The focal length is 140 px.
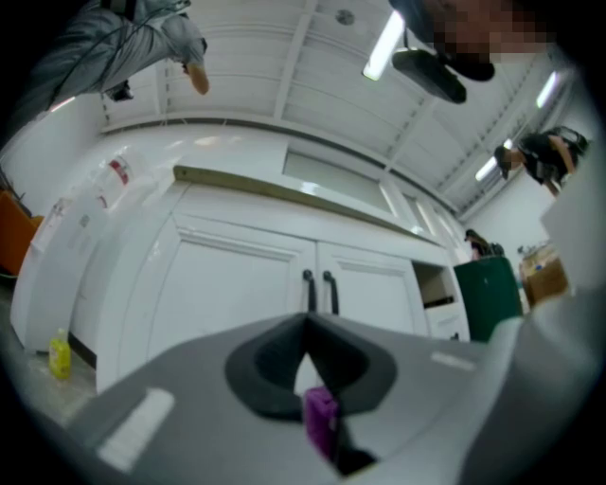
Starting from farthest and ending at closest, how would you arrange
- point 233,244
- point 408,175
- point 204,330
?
point 408,175 > point 233,244 > point 204,330

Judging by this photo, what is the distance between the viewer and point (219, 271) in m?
0.200

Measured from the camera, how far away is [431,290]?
0.486m

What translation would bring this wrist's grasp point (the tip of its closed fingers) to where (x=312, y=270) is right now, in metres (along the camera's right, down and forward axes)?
(0.006, -0.005, 0.141)

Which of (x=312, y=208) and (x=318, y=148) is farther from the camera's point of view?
(x=318, y=148)

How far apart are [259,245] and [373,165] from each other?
103.38 inches

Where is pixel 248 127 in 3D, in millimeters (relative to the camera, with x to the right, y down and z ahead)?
(-823, -1692, 1664)

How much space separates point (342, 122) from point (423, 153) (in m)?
1.675

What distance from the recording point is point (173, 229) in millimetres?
200

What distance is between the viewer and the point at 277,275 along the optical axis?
23.0 centimetres

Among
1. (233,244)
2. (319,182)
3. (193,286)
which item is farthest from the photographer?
(319,182)

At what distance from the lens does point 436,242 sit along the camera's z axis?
478mm

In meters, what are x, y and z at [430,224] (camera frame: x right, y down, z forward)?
(2.359, -0.343, 2.168)

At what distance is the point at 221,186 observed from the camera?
0.277m

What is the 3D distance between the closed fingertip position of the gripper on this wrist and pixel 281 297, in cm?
11.6

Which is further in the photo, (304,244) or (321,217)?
(321,217)

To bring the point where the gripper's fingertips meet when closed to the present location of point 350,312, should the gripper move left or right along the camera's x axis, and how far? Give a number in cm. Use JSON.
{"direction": "right", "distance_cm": 7.4}

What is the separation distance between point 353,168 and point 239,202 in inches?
92.45

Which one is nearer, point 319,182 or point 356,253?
point 356,253

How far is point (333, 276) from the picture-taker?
0.257 metres

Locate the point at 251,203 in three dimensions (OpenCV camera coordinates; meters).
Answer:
(-0.113, -0.084, 0.283)

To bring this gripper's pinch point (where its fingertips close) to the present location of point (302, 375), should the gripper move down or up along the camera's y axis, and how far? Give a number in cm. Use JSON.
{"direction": "down", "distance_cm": 13.2}

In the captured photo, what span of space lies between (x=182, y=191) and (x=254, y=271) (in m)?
0.240

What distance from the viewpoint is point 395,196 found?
1.887 m

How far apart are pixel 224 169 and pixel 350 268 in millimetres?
337

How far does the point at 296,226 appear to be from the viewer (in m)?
0.289

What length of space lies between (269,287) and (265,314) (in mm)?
41
